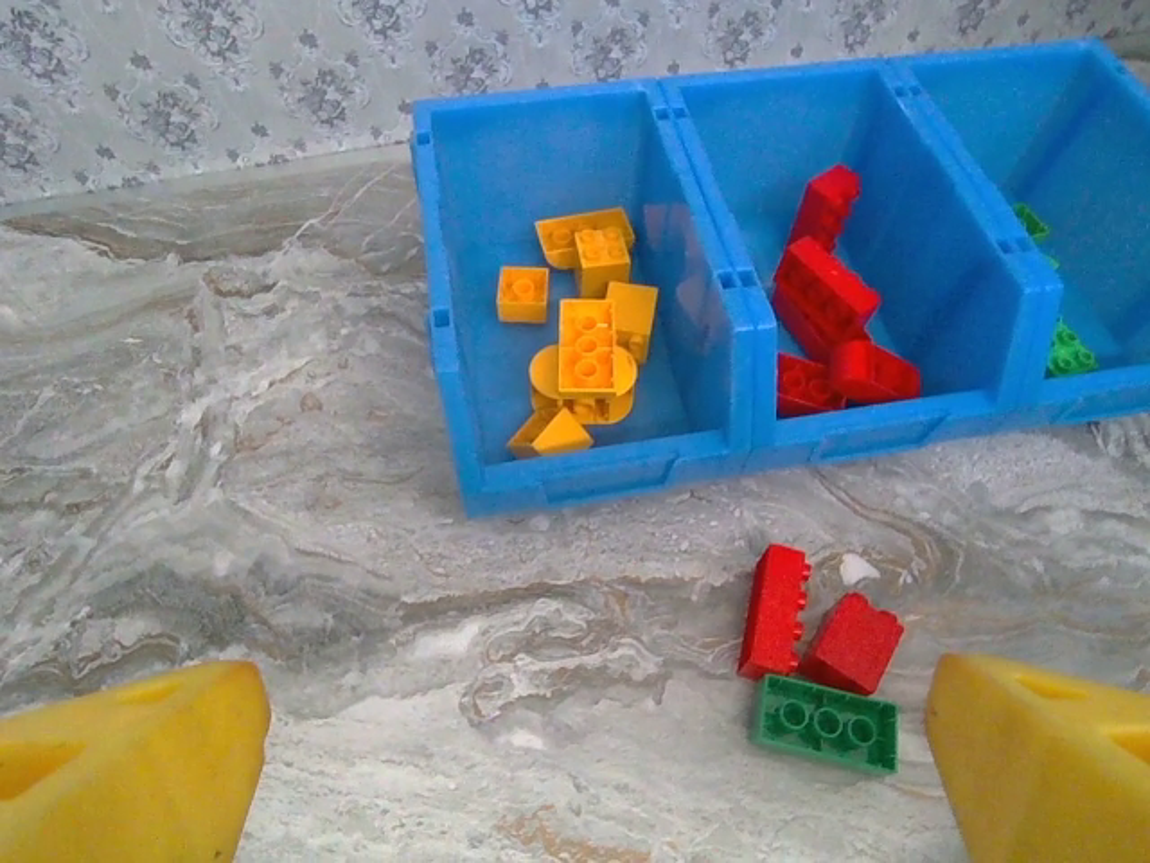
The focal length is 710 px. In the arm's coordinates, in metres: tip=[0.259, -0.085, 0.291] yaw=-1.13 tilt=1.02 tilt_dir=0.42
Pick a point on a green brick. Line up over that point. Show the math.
Green brick: pixel (825, 723)
Where the gripper would land: (580, 833)
Offset right in the image ≈ 0.118 m
Offset up in the image ≈ 0.045 m
Image right, in the arm's axes = (cos(yaw), sin(yaw)) = (cos(-1.13), sin(-1.13)) = (0.427, -0.904)
Image up, in the arm's axes = (-sin(yaw), cos(yaw)) = (0.904, 0.427)
Move = offset right * image right + offset up * image up = 0.118 * (0.427, -0.904) + 0.045 * (0.904, 0.427) = (0.091, -0.087) m
Target = tip + move = (0.259, -0.085) + (0.091, -0.087) = (0.350, -0.172) m
Length of the move = sqrt(0.091^2 + (-0.087)^2) = 0.126 m
Lined up before moving (within 0.02 m)? 0.126 >= 0.02, so no
